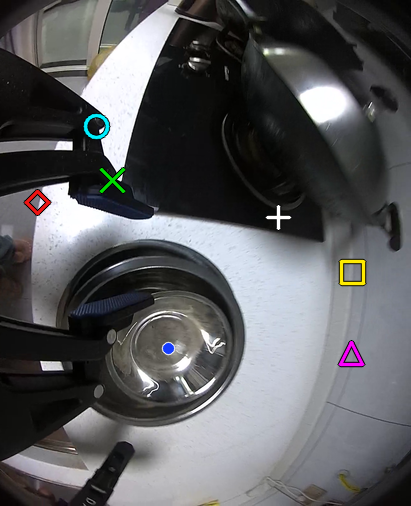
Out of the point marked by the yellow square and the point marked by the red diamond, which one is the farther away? The point marked by the yellow square
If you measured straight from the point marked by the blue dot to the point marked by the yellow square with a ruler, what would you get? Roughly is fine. 384 mm
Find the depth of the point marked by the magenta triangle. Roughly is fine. 271 mm
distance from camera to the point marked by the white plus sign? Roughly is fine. 268 mm
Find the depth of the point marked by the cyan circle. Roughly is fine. 62 mm
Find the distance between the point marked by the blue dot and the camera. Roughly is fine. 156 mm
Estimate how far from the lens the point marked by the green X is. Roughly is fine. 75 mm
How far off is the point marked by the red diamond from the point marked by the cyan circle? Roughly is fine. 139 mm
